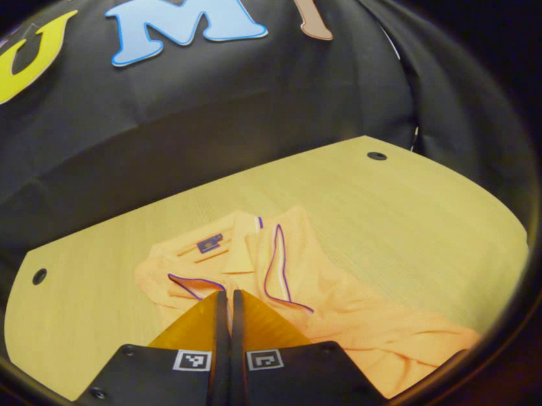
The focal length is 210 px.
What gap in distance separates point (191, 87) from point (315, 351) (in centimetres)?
50.3

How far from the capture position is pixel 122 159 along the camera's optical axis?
14.18 inches

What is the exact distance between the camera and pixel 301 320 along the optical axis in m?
0.15

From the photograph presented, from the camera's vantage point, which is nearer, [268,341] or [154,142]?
[268,341]

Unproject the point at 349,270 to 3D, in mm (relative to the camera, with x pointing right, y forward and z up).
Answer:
(91, 210, -83)

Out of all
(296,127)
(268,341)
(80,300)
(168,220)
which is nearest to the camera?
(268,341)

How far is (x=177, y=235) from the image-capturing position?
11.46 inches

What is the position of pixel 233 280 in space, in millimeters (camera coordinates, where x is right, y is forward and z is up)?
(-37, 202, -93)

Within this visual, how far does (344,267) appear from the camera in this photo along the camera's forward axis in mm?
214

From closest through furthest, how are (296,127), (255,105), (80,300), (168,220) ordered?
1. (80,300)
2. (168,220)
3. (255,105)
4. (296,127)

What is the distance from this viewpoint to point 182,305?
0.575 feet

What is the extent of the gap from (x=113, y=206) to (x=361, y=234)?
1.699 feet

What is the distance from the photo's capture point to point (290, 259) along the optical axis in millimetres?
217

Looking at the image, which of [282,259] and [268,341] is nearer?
[268,341]

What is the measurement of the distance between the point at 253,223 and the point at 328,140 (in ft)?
1.30

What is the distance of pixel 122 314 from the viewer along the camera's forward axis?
160 millimetres

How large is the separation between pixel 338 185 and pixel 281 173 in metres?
0.13

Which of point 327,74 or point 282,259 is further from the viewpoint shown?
point 327,74

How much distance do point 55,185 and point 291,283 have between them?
1.819 feet

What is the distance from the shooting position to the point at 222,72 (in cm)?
35.9

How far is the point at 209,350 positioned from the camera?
67 mm

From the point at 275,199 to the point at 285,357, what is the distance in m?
0.30

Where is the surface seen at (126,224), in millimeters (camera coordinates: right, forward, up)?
(-284, 333, -49)
